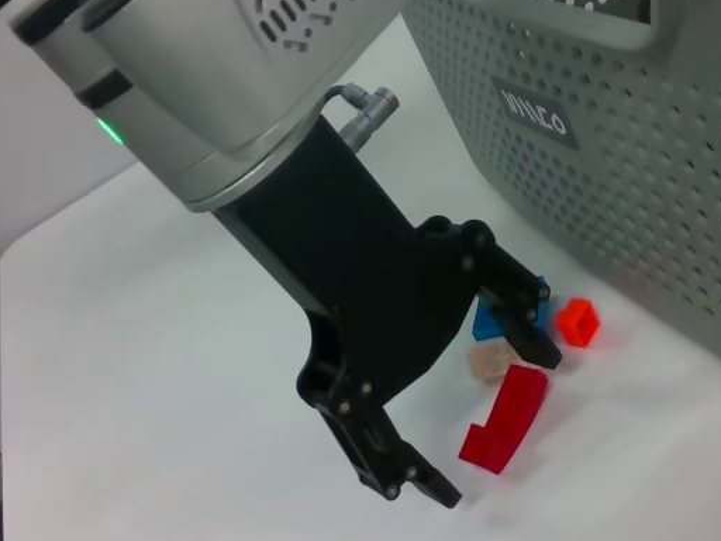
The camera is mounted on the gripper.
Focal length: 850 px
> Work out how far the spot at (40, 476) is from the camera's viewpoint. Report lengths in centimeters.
48.5 centimeters
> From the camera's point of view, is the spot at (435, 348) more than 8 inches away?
Yes
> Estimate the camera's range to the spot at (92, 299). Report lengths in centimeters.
60.5 centimeters
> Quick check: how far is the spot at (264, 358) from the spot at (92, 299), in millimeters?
193 millimeters
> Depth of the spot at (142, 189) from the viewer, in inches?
27.5 inches
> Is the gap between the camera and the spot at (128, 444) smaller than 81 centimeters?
Yes
